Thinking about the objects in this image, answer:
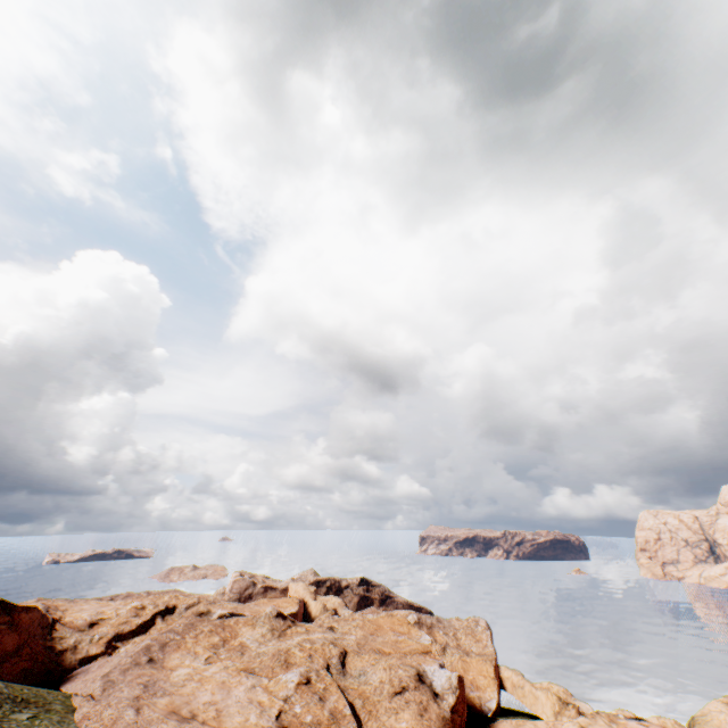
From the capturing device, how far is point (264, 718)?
2931 cm

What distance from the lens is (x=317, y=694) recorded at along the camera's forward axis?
108ft

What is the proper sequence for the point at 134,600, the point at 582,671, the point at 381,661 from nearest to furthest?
the point at 381,661 → the point at 582,671 → the point at 134,600

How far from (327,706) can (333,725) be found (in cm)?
220

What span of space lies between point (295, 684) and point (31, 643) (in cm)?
3230

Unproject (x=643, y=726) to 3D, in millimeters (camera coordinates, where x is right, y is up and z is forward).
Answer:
(18856, -24463, 24578)

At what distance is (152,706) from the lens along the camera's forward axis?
1133 inches

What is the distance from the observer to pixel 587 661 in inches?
2746

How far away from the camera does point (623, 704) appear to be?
54.3 m

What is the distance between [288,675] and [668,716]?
56.9 metres

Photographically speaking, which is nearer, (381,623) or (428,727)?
(428,727)

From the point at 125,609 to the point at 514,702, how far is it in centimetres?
6376

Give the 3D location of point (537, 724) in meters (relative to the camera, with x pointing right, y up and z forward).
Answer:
(17.31, -35.92, 36.31)

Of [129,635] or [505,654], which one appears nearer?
[129,635]

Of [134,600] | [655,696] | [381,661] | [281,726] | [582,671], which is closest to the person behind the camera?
[281,726]

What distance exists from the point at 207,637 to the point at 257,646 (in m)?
6.95

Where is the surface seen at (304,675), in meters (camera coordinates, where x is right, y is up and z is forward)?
(-5.70, -29.70, 34.75)

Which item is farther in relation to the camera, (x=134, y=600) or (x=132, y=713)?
(x=134, y=600)

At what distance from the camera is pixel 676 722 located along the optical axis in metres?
44.1

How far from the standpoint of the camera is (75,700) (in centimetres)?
3212

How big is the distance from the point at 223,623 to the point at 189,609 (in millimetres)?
16989

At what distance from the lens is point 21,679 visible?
3884 centimetres

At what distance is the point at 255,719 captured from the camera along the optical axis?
2897 centimetres
